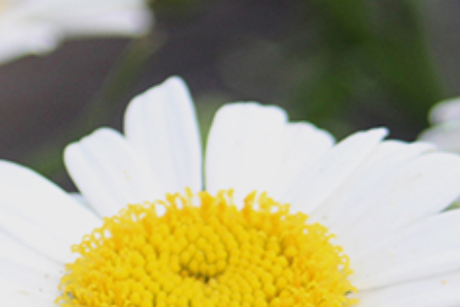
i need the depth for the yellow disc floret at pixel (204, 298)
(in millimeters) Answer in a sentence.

The camera is 162 mm from the yellow disc floret at pixel (204, 298).

